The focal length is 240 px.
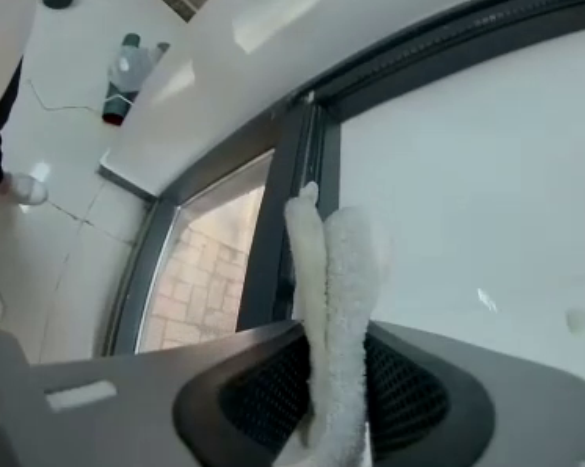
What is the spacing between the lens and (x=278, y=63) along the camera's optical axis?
16.30 inches

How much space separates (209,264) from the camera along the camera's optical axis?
1218mm

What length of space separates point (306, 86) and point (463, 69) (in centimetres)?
30.4

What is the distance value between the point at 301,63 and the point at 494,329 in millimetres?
524

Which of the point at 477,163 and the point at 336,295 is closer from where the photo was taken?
the point at 336,295

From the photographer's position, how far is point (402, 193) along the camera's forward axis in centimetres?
29.0

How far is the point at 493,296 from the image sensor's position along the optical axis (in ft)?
0.56

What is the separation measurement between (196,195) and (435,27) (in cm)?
84.9

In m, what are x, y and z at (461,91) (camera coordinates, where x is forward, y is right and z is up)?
(0.274, 0.263, 0.228)

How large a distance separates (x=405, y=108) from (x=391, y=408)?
41.8 centimetres

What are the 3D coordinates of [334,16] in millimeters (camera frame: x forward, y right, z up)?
(311, 56, 377)

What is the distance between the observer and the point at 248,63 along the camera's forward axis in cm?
42.5

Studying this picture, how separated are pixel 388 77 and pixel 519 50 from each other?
0.801 ft

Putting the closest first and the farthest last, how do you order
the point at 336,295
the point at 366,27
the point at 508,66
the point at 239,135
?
the point at 336,295 < the point at 508,66 < the point at 366,27 < the point at 239,135

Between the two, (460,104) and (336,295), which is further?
(460,104)

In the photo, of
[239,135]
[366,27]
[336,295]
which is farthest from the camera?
[239,135]

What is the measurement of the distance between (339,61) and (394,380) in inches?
19.47

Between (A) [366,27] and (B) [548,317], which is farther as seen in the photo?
(A) [366,27]

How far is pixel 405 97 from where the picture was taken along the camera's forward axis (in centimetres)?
35.1

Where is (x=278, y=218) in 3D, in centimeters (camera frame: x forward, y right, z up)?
(32.2, -1.9, 2.0)

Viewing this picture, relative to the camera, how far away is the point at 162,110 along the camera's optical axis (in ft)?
1.85

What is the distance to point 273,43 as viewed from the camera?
0.38 metres

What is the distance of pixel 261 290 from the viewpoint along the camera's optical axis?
289 mm
